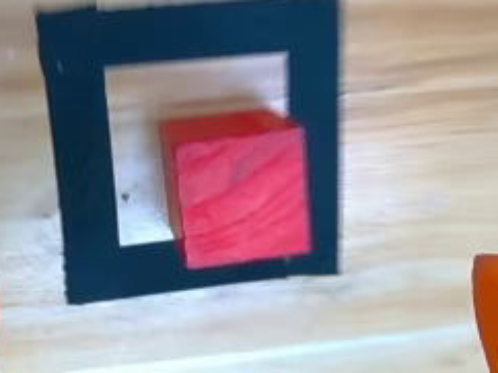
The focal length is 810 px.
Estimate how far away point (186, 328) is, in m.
0.304
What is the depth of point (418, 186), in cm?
29.9
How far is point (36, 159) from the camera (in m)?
0.277
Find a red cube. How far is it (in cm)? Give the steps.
Location: (235, 167)
Edge pixels: (229, 115), (247, 260)
Apparent size = √((247 − 229)² + (260 − 115)²) = 146 px
True size ≈ 4.8 cm
Distance = focal length × true size ÷ apparent size = 810 × 4.8 ÷ 146 = 26.6 cm
